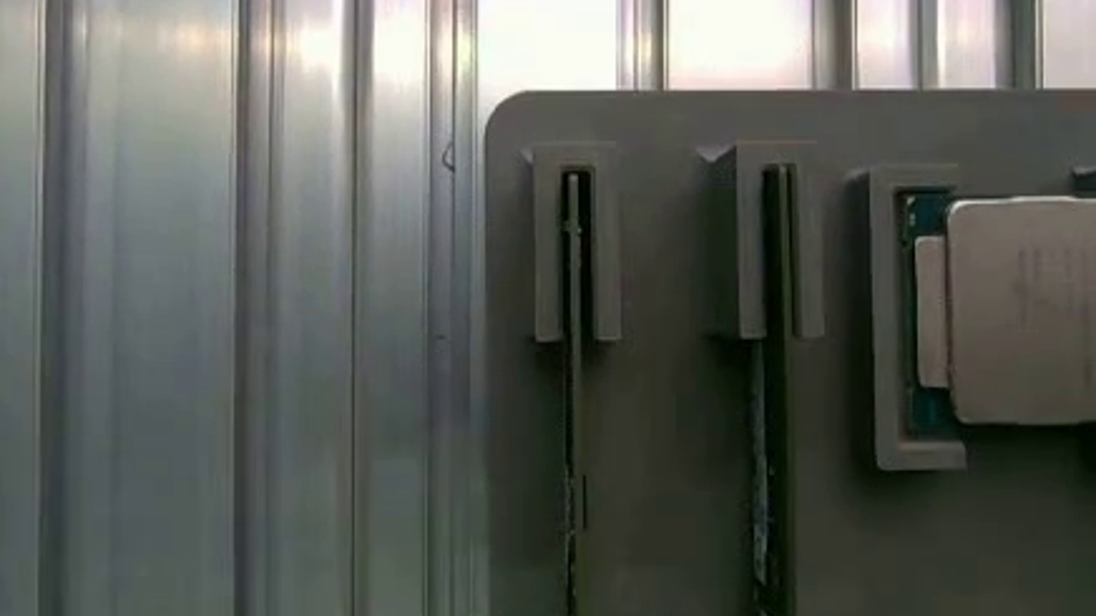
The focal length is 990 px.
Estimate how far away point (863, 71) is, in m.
0.208
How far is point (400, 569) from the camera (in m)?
0.203
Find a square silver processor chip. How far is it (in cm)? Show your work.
Pixel: (1046, 272)
Edges: (1044, 197), (1048, 423)
Span in pixels = sqrt((1048 - 1044)^2 + (423 - 197)^2) = 226 px
Physical span ≈ 4.3 cm
Distance from the camera = focal length * physical span / span in pixels = 990 * 4.3 / 226 = 18.8 cm
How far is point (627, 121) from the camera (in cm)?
20.0
